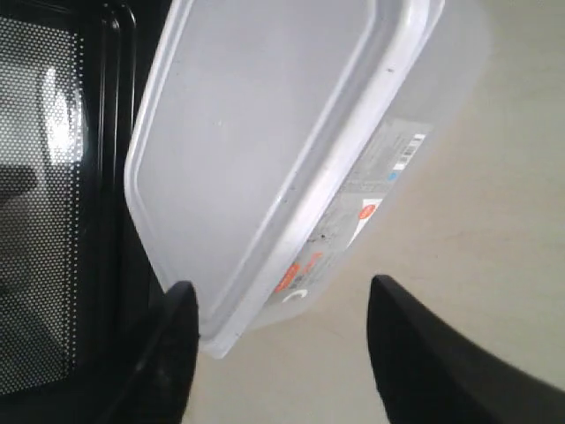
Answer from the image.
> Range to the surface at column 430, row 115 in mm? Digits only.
182
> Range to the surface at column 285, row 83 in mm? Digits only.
160
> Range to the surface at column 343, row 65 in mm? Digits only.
139
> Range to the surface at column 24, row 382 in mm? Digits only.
271
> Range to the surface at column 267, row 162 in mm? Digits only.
168
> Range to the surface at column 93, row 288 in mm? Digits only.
291
